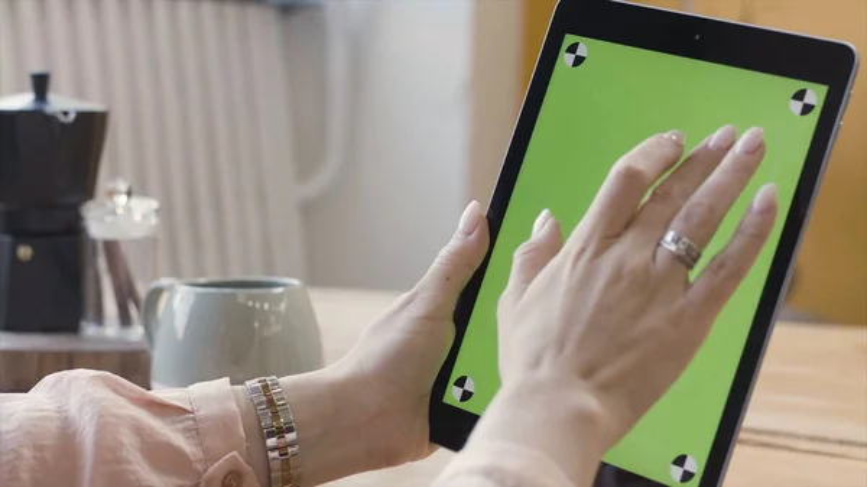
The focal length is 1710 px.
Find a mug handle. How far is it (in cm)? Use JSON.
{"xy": [152, 304], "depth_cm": 115.6}
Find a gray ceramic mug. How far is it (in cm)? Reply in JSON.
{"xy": [229, 330], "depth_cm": 106.8}
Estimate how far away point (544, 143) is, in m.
0.948
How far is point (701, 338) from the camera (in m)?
0.848
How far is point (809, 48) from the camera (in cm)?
85.3
